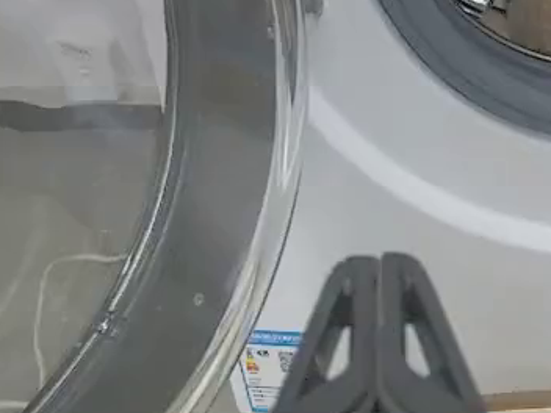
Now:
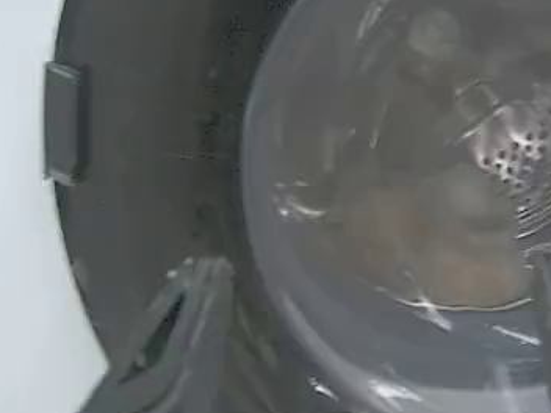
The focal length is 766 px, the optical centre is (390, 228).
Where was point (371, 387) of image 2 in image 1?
out of view
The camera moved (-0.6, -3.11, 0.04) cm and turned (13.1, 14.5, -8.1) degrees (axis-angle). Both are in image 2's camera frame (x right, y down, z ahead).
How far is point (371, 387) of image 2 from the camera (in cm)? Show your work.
In image 1: out of view, so can't triangulate
Depth by eye ≈ 49.3 cm
